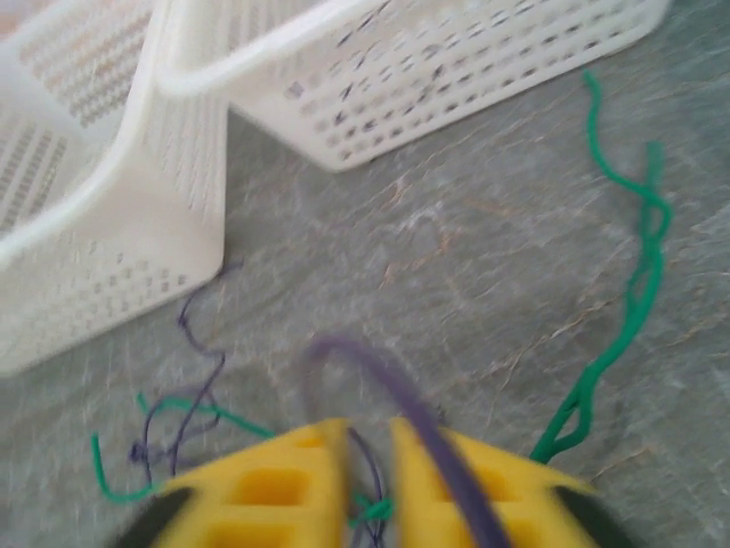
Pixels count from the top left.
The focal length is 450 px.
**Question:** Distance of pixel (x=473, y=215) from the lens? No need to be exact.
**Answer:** about 0.22 m

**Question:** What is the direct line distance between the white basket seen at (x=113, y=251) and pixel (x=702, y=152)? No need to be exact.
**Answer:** about 0.26 m

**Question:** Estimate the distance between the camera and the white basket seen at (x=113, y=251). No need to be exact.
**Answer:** about 0.21 m

